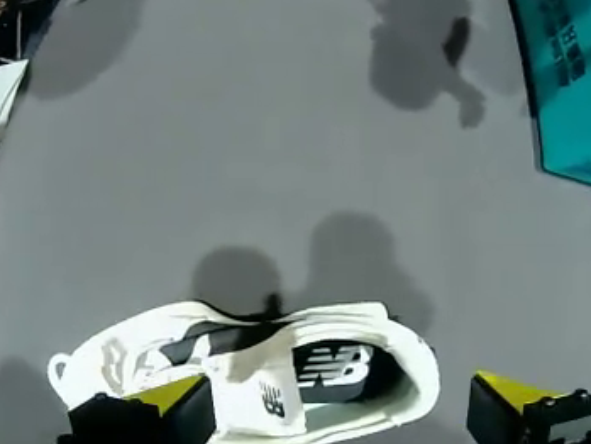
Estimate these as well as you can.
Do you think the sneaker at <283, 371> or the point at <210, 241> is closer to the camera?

The sneaker at <283, 371>.

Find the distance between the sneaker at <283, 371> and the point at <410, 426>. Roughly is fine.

About 17 centimetres.

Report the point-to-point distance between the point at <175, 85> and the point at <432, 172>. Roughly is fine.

About 26 centimetres.

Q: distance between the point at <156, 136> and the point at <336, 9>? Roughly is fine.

About 23 centimetres.

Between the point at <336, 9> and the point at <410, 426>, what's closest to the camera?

The point at <410, 426>.

